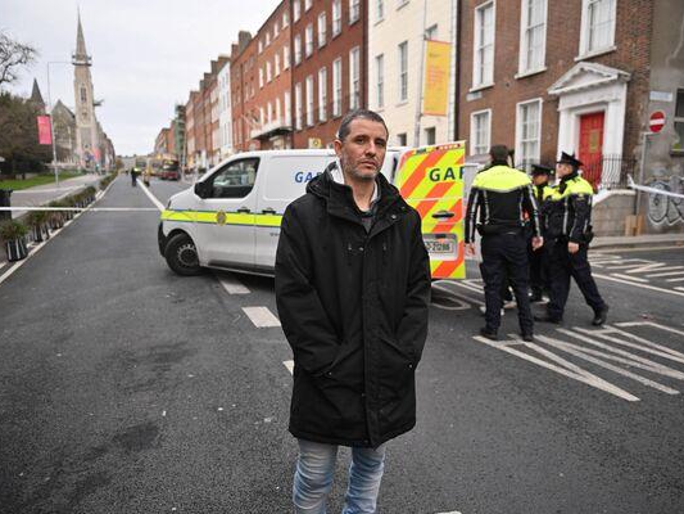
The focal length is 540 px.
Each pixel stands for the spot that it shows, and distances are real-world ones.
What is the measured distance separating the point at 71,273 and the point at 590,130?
1359cm

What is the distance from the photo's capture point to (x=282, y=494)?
290cm

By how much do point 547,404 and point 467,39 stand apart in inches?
727

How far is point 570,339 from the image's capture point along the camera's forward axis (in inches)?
224

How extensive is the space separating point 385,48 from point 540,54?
10.5 meters

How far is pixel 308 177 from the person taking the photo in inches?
310

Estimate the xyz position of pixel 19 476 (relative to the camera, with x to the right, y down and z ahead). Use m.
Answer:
(-1.85, 1.26, 3.13)

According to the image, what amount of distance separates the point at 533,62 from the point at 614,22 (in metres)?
3.17

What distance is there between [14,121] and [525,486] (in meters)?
50.5

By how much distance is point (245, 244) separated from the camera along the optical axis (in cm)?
829

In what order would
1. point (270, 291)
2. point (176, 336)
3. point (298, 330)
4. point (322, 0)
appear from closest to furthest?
1. point (298, 330)
2. point (176, 336)
3. point (270, 291)
4. point (322, 0)

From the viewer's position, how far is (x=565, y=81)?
1518 centimetres

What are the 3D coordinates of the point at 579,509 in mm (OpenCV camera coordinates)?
(1229, 1305, 2736)

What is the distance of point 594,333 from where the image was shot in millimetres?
5892

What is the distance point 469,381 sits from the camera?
450 centimetres

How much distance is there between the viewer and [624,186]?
46.0ft

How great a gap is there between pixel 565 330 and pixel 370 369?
4.67m

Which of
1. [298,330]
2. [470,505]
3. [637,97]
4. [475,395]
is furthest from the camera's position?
[637,97]

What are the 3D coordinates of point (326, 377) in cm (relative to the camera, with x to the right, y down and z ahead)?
(-6, 46, 205)

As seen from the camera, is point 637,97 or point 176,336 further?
point 637,97

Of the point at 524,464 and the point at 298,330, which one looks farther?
the point at 524,464

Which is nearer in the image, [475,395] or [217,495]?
[217,495]

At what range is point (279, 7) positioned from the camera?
41276 millimetres
